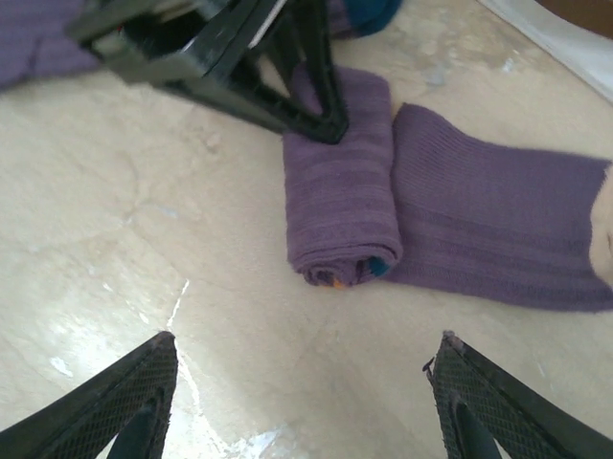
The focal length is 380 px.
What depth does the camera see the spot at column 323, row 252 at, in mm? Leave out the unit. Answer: 155
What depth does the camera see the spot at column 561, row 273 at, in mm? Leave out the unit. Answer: 179
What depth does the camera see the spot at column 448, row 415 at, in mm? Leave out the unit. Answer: 88
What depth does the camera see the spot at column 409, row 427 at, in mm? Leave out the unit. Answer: 167
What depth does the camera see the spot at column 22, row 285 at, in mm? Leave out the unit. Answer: 181
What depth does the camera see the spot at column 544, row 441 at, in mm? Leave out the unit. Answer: 56
